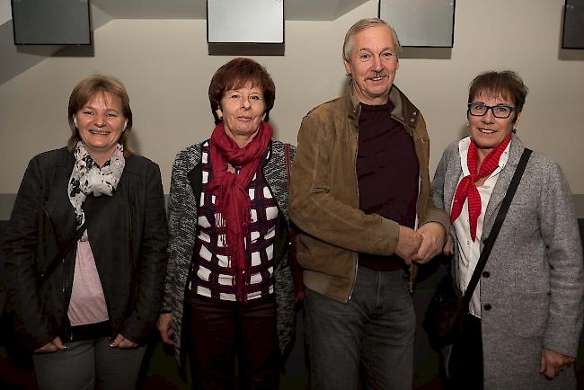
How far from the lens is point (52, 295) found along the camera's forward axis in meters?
1.69

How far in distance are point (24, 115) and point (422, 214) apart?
10.4 feet

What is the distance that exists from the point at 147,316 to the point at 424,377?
1330 mm

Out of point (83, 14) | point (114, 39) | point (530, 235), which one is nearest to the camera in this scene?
point (530, 235)

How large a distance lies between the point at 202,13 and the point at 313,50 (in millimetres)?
827

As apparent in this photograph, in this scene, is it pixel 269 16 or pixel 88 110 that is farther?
pixel 269 16

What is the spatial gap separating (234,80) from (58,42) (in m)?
1.74

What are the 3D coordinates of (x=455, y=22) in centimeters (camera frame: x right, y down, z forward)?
(121, -127, 369)

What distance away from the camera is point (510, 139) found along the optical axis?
1.78 m

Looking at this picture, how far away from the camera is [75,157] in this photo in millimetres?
1747

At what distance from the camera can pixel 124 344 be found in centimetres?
176

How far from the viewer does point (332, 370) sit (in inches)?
68.5

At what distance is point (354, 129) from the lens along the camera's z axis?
1.70 metres

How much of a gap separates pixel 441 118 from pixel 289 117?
1.17 meters

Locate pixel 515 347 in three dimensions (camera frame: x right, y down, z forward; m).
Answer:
(0.78, 0.53, 1.76)

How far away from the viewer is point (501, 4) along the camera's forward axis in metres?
3.70

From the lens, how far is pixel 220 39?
3.02 meters

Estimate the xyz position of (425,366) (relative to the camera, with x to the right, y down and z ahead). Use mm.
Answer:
(619, 794, 2328)

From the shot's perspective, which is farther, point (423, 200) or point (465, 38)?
point (465, 38)

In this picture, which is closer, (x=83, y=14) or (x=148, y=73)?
(x=83, y=14)

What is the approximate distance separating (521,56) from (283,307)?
2959mm

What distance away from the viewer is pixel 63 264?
169 centimetres

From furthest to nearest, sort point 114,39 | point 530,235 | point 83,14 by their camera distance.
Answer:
point 114,39 → point 83,14 → point 530,235
